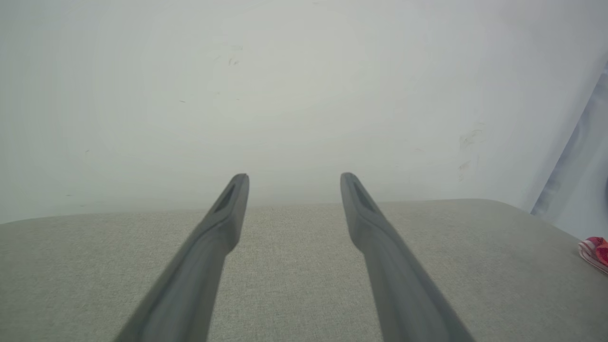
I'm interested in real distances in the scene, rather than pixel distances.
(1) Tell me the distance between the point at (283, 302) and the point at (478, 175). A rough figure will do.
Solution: I'd say 871 millimeters.
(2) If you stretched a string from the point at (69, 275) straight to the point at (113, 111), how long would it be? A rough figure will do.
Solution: About 361 millimeters.
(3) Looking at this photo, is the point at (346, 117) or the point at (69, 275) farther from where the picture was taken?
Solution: The point at (346, 117) is farther.
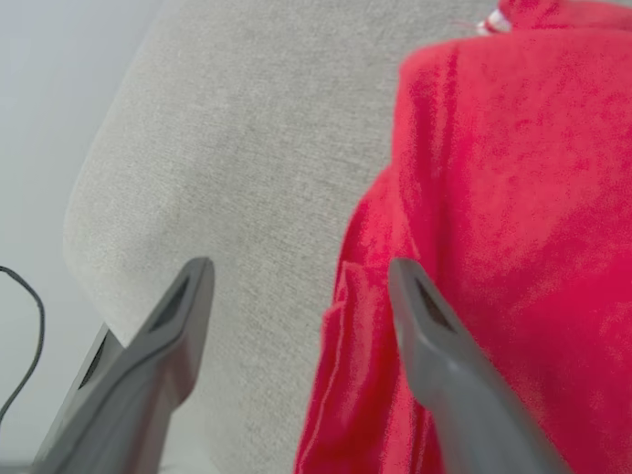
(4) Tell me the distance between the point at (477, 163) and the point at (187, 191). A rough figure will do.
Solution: I'd say 224 millimeters.
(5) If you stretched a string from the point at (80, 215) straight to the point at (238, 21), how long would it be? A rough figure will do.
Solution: About 244 millimeters.
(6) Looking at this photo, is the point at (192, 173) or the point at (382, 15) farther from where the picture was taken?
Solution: The point at (192, 173) is farther.
